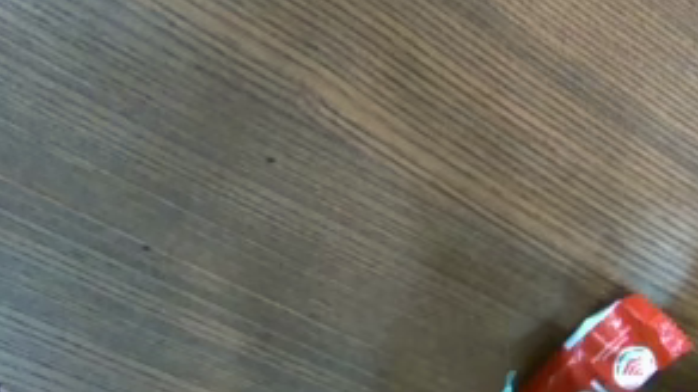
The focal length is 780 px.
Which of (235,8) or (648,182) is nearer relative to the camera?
(235,8)

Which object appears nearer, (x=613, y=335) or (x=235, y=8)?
(x=235, y=8)

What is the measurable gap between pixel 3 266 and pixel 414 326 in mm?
126

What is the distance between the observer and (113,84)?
8.93 inches

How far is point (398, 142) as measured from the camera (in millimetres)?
239

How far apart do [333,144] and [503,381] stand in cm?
9.9

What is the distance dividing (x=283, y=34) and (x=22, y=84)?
0.247 ft

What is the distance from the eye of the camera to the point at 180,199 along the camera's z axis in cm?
23.7

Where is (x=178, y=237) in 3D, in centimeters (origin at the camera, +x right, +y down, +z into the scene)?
(-5.1, 1.2, 24.0)

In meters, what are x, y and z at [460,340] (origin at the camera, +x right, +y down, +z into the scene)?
(0.037, 0.047, 0.258)

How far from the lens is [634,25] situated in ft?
0.775

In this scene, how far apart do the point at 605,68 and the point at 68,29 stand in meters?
0.162

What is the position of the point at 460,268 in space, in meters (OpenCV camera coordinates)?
(0.036, 0.023, 0.251)

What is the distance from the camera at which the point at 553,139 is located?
243 millimetres

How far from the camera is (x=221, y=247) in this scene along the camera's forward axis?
24.2cm

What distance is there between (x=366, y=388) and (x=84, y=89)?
0.128 m

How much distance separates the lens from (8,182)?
9.11 inches

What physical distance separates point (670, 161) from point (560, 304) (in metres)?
0.060

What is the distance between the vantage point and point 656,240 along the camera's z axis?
256 millimetres

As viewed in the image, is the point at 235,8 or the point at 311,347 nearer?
the point at 235,8

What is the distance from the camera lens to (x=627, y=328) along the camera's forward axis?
0.248 metres
